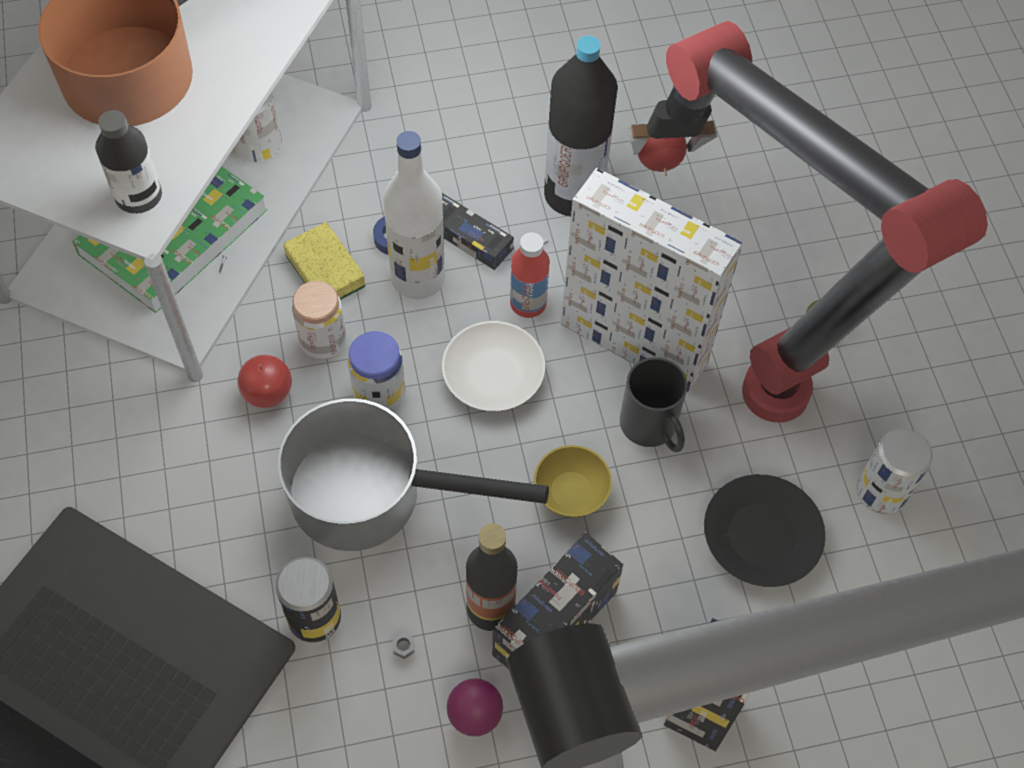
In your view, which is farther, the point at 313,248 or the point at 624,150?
the point at 624,150

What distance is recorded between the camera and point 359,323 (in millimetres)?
1908

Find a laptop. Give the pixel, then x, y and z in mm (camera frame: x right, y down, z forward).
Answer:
[122,657], at (-467, 328, 1661)

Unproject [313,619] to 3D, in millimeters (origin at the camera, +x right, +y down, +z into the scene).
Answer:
(-231, 275, 1614)

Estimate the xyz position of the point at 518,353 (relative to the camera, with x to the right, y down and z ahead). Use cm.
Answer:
(0.9, -4.1, 188.2)

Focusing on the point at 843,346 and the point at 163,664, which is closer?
the point at 163,664

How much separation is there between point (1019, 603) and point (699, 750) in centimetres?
60.1

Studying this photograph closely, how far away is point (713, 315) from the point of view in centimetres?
171.5

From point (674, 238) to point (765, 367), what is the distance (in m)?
0.241

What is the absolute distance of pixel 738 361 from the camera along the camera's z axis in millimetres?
1892

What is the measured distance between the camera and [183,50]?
1.697 meters

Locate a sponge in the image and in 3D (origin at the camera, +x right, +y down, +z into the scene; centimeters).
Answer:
(324, 260), at (-26.0, -17.1, 192.0)

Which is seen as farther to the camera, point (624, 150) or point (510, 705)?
point (624, 150)

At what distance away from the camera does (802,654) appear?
101.5 centimetres

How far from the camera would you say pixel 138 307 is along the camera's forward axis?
190.2cm

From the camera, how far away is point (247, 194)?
1.956 meters

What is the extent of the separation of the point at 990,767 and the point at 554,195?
3.099 feet

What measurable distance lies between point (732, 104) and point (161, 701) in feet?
3.152

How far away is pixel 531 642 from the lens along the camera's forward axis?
37.06 inches
